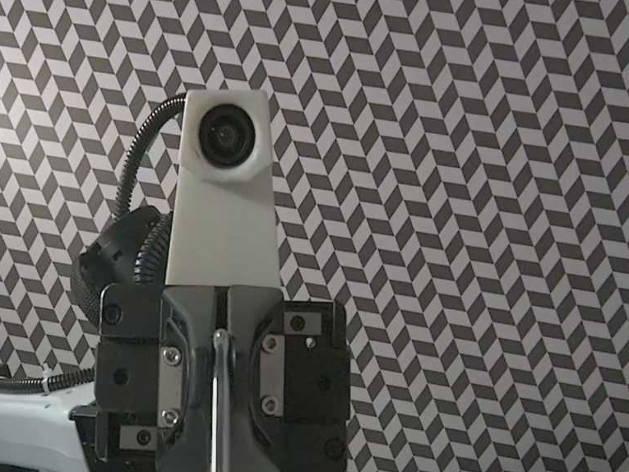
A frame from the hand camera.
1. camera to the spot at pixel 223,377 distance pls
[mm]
approximately 151 mm
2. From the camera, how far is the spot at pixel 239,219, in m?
approximately 0.216 m
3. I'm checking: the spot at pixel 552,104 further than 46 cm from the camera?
yep
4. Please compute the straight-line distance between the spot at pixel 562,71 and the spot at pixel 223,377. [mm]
approximately 705 mm
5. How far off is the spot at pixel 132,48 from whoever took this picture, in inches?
approximately 26.7 in
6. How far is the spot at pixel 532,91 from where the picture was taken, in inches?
approximately 29.5 in
